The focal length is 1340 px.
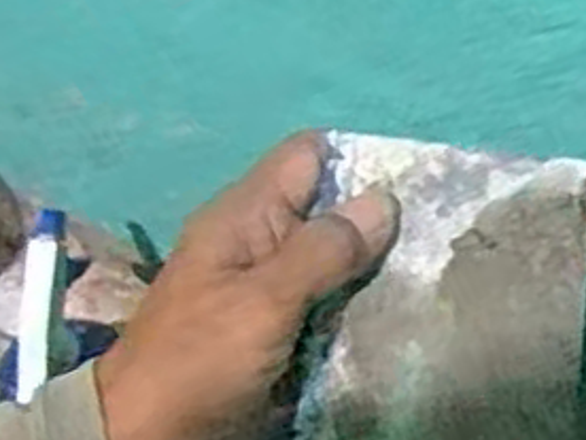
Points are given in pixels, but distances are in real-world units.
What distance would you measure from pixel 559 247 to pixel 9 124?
376mm

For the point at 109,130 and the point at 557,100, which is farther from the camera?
the point at 109,130

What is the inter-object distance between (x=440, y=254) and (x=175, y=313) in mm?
94

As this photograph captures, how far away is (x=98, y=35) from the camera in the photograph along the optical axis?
0.608 m

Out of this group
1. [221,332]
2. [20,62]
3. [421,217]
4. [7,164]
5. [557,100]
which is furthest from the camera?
[7,164]

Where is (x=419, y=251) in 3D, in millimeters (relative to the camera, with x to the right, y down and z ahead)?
(42, 11, 442)

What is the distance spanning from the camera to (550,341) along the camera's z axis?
0.435m

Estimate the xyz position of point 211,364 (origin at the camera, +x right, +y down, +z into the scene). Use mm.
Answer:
(-24, 43, 400)

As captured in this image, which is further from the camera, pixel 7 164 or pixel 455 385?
pixel 7 164

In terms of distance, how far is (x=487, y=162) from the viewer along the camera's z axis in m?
0.446

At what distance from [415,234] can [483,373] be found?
0.050 meters

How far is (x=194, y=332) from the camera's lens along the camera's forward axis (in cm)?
40.3

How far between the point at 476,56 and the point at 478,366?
0.119 m

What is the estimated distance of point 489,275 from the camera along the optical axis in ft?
1.441

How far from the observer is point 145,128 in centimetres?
65.4

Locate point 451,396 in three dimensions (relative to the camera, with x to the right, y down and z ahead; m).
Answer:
(0.052, 0.058, 0.438)

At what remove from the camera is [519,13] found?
1.513ft

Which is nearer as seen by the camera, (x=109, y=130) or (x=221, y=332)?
(x=221, y=332)

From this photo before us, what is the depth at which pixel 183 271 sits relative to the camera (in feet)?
1.365

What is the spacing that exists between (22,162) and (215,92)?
0.598 ft

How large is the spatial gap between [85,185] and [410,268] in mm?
321

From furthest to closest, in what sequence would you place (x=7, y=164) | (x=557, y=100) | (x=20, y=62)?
(x=7, y=164), (x=20, y=62), (x=557, y=100)

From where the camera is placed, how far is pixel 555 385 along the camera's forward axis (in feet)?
1.424
